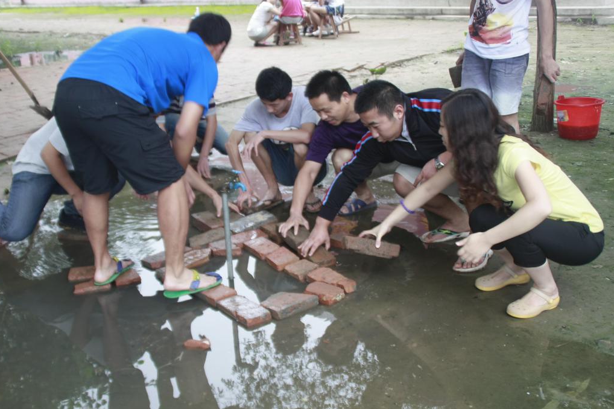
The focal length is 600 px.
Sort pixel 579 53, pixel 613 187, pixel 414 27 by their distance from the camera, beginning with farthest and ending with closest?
pixel 414 27
pixel 579 53
pixel 613 187

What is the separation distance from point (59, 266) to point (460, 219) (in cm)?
253

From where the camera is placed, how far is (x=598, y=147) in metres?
5.29

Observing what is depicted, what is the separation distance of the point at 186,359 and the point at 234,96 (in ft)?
17.6

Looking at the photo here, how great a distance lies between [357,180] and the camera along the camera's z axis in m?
3.72

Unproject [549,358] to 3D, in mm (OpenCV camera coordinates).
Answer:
(1060, 673, 2640)

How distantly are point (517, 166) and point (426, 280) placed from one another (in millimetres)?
922

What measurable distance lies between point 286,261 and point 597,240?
1.68m

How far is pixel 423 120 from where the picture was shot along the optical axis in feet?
11.7

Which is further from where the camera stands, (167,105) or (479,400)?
(167,105)

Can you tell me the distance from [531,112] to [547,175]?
4.08m

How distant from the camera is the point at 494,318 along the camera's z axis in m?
2.98

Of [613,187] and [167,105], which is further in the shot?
[613,187]

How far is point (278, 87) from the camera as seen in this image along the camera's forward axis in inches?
158

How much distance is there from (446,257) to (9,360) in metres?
2.41

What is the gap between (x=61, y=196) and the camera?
4.82 m

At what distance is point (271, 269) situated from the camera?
3660mm

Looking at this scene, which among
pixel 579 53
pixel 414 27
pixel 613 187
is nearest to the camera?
pixel 613 187

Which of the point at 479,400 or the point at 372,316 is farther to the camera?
the point at 372,316

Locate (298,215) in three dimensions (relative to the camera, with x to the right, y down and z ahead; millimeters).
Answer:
(-56, 68, 3878)

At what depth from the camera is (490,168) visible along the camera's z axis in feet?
9.25

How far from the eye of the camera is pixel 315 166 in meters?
3.98

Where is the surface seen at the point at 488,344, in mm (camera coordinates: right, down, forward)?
(833, 642, 2767)
